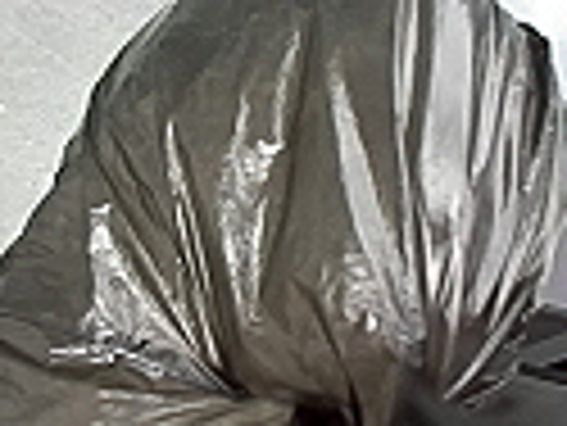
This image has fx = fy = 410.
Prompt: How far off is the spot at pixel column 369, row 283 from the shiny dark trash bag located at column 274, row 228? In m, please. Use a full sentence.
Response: Measured point to point, the shiny dark trash bag located at column 274, row 228 and the spot at pixel column 369, row 283 are 0.034 m apart.

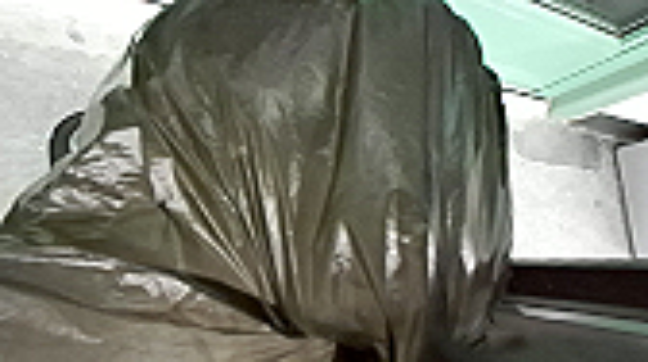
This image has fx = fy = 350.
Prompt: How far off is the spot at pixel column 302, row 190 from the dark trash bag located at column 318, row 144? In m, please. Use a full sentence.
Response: Measured point to point, the dark trash bag located at column 318, row 144 and the spot at pixel column 302, row 190 are 0.020 m apart.

